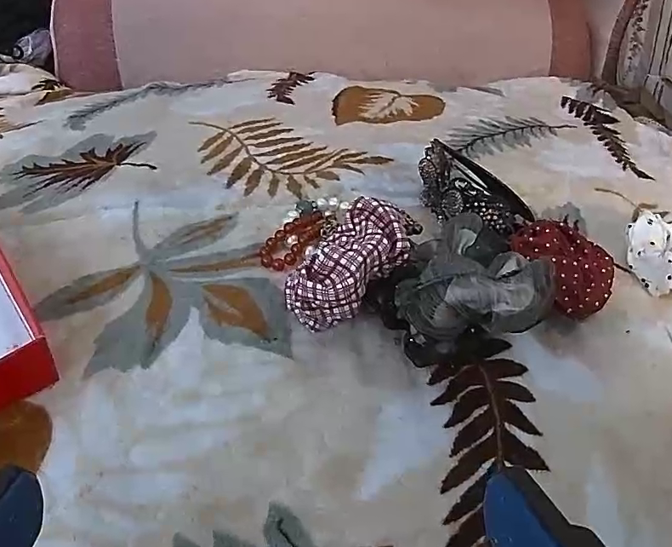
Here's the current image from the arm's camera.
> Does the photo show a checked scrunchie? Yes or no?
Yes
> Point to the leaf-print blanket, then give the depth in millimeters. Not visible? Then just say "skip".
(236, 473), 204 mm
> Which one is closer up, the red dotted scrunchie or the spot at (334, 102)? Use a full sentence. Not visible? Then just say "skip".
Of the red dotted scrunchie and the spot at (334, 102), the one in front from the camera's view is the red dotted scrunchie.
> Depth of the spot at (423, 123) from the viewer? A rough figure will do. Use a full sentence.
Measured from the camera, the spot at (423, 123) is 528 mm away.
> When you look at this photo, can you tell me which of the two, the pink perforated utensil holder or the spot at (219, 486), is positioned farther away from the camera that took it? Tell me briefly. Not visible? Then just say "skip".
skip
